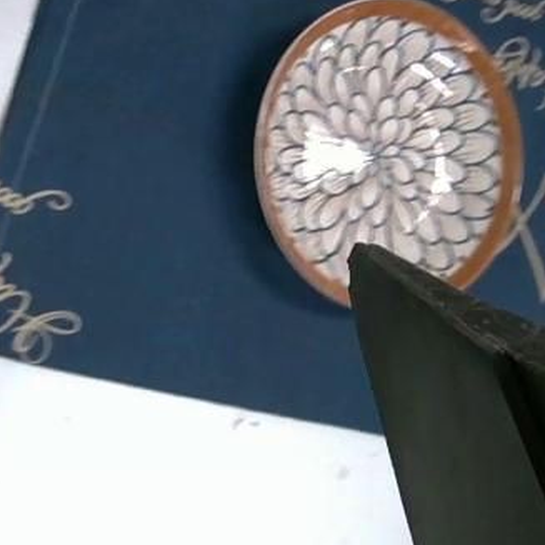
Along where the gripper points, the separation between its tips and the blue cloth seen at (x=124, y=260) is 130 millimeters.
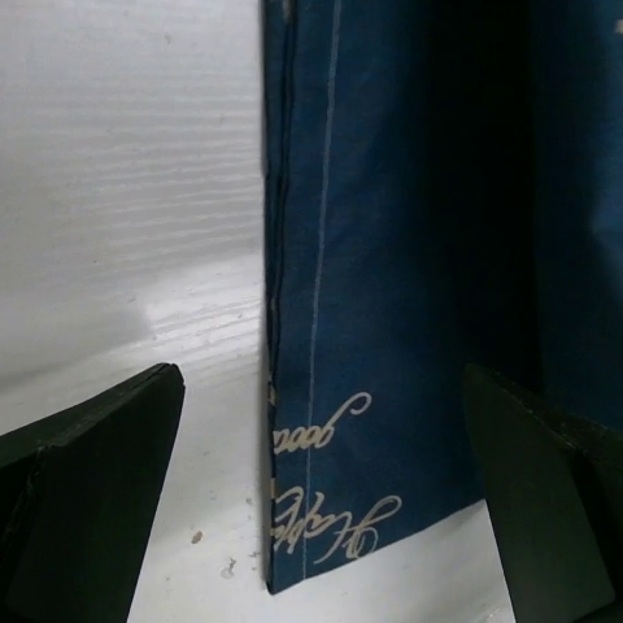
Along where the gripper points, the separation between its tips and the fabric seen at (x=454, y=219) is 76 millimeters.
